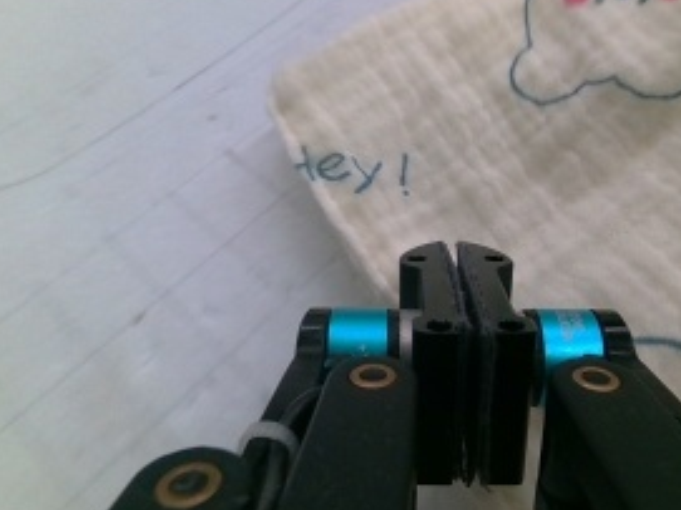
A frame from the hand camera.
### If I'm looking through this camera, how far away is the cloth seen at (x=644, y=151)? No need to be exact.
about 13 cm

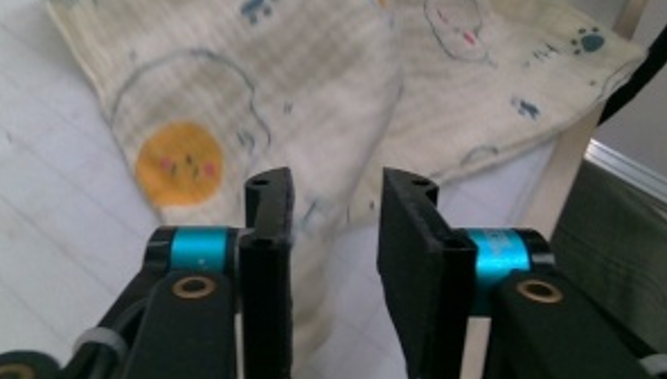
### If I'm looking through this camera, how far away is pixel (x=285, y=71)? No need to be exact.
about 19 cm

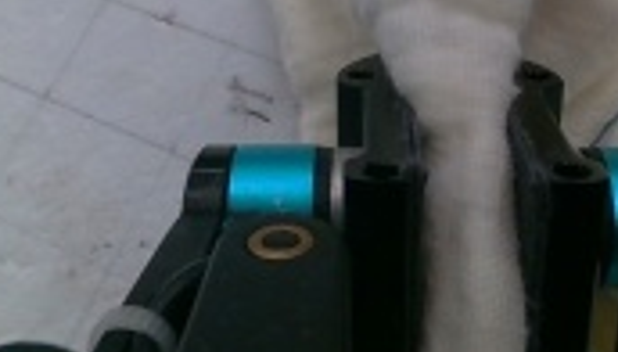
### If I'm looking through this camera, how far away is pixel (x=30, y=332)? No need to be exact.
about 12 cm

